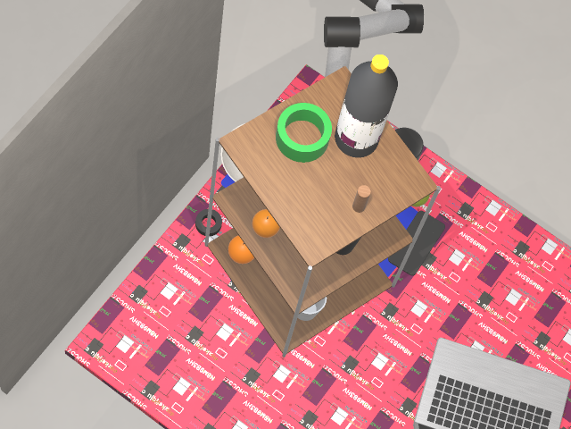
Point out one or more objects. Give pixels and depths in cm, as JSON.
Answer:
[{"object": "phone", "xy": [421, 245], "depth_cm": 340.6}, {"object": "laptop", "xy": [487, 392], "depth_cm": 328.0}]

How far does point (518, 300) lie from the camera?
338.4 centimetres

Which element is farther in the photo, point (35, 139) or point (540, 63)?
point (540, 63)

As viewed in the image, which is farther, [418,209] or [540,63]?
[540,63]

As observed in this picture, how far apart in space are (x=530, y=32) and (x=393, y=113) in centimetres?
55.4

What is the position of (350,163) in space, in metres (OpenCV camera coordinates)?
(0.126, -0.100, 2.852)

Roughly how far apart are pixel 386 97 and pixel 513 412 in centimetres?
96.0

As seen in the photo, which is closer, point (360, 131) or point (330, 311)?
point (360, 131)

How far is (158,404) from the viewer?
321.5 cm

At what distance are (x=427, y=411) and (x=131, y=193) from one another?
113.2cm

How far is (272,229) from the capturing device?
3037mm

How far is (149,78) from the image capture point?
3.473m

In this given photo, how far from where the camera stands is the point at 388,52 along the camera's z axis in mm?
4653

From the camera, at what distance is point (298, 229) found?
2.789m

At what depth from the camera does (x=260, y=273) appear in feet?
10.978

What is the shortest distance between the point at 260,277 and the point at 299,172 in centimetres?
56.1

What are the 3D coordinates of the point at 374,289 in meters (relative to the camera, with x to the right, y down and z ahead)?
(0.204, 0.171, 3.356)

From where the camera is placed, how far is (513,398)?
3.281 metres
